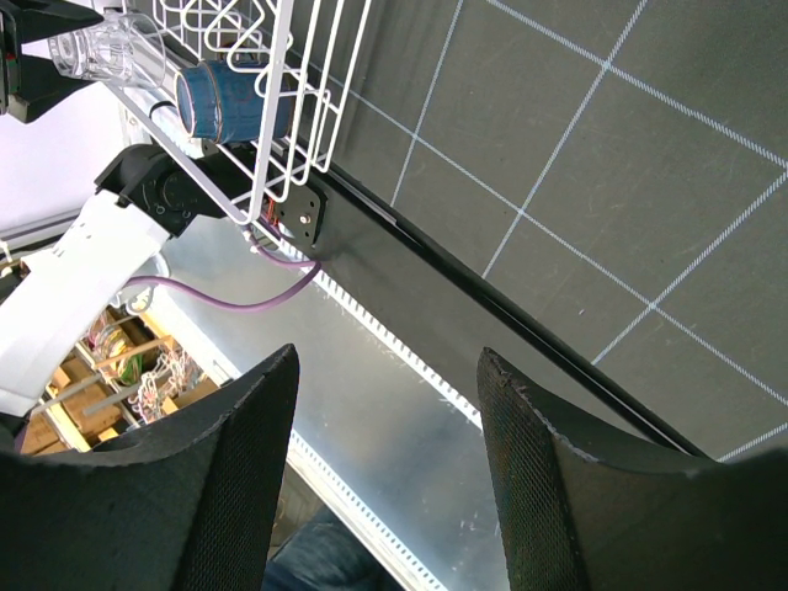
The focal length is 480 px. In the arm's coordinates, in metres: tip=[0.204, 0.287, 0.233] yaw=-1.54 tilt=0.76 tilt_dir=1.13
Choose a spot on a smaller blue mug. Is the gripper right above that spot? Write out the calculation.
Smaller blue mug: pixel (219, 105)
Going straight down, the gripper lands at: (625, 180)
Offset right in the image: about -0.282 m
Offset up in the image: about 0.021 m
Image right, in the arm's axes = (cos(yaw), sin(yaw)) = (cos(-1.54), sin(-1.54)) = (0.031, -1.000)
Image up, in the arm's axes = (-sin(yaw), cos(yaw)) = (1.000, 0.031)
Move = offset right * image right + offset up * image up = -0.282 * (0.031, -1.000) + 0.021 * (1.000, 0.031) = (0.012, 0.283) m
New position = tip + move = (0.204, 0.287) + (0.012, 0.283) = (0.216, 0.570) m
Distance to move = sqrt(0.012^2 + 0.283^2) = 0.283 m
Lined up (within 0.02 m)? 0.283 >= 0.02, so no
